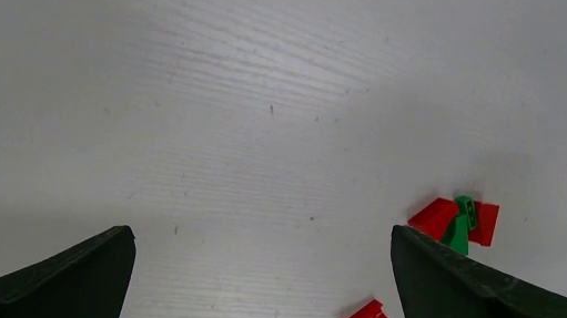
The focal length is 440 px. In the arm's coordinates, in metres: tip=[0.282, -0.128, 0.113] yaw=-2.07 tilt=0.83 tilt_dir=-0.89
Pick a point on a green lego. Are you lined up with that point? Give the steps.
Green lego: pixel (466, 206)
Going straight down, the gripper lands at: (195, 194)
Gap right in the picture ≈ 0.192 m
Gap up in the picture ≈ -0.020 m
Picture right, in the arm's axes = (cos(yaw), sin(yaw)) = (cos(-2.07), sin(-2.07)) = (-0.479, -0.878)
Picture up, in the arm's axes = (-sin(yaw), cos(yaw)) = (0.878, -0.479)
Move = gap right × picture right + gap up × picture up = 0.192 × (-0.479, -0.878) + (-0.020) × (0.878, -0.479) = (-0.110, -0.159) m
New position = tip + move = (0.282, -0.128) + (-0.110, -0.159) = (0.172, -0.287) m
Distance to move = √((-0.110)² + (-0.159)²) = 0.193 m
Lined up (within 0.02 m)? 0.193 ≥ 0.02, so no
